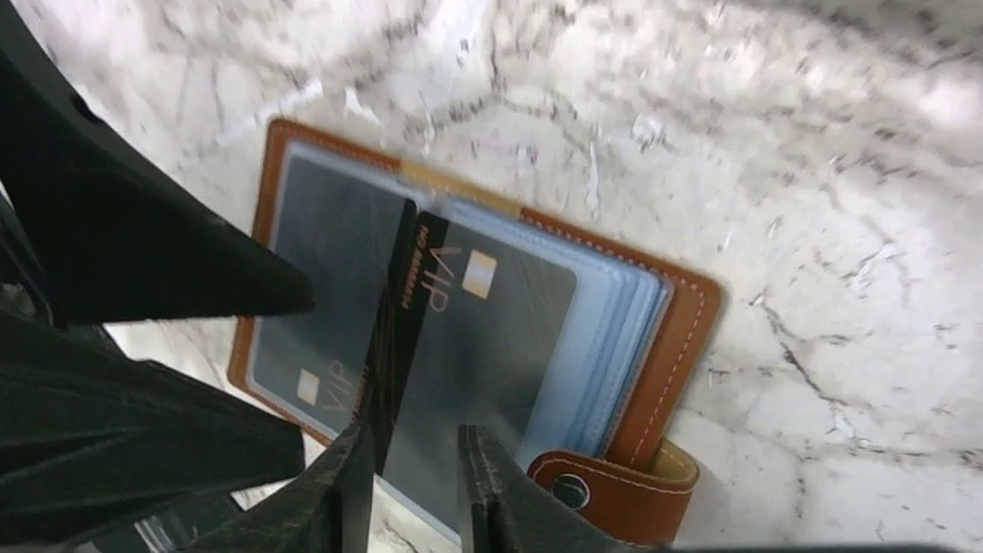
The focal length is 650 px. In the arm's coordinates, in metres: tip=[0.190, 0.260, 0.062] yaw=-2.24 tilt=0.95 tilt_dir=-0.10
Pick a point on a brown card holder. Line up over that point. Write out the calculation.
Brown card holder: at (628, 488)
Spot straight below the gripper: (499, 408)
Offset right in the image ≈ 0.037 m
Offset up in the image ≈ -0.015 m
Image right, in the arm's axes = (cos(yaw), sin(yaw)) = (cos(-2.24), sin(-2.24)) = (-0.620, -0.784)
Image up, in the arm's axes = (-sin(yaw), cos(yaw)) = (0.784, -0.620)
Move = offset right × image right + offset up × image up = 0.037 × (-0.620, -0.784) + (-0.015) × (0.784, -0.620) = (-0.035, -0.020) m
New position = tip + move = (0.190, 0.260) + (-0.035, -0.020) = (0.155, 0.240) m
Distance to move = √((-0.035)² + (-0.020)²) = 0.040 m
Lined up to begin with (within 0.02 m)? 0.040 ≥ 0.02, so no
